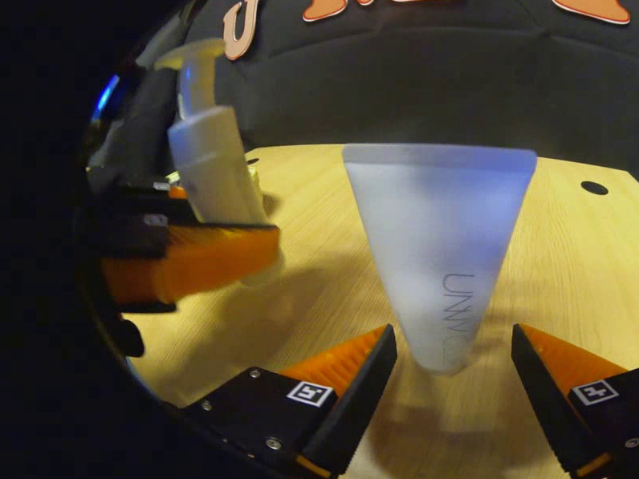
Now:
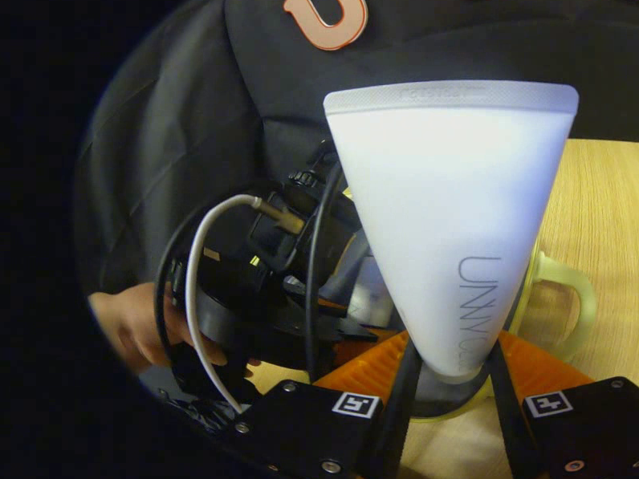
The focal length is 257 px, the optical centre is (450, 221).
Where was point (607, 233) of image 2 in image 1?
[327, 208]
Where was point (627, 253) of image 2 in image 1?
[330, 223]
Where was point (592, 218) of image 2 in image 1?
[326, 197]
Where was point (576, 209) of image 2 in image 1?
[321, 191]
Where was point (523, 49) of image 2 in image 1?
[333, 62]
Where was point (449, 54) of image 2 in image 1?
[288, 69]
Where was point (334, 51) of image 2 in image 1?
[233, 61]
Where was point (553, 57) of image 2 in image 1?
[354, 67]
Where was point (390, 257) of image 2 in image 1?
moved
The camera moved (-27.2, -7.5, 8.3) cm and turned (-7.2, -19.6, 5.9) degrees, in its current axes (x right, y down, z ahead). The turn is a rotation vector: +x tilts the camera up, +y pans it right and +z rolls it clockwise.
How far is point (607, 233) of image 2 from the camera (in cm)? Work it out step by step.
Match in image 1: (327, 208)
Lens distortion: too large to triangulate
Depth ≈ 30.4 cm
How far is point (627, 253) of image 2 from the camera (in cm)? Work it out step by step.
Match in image 1: (330, 223)
Lens distortion: too large to triangulate
Depth ≈ 27.2 cm
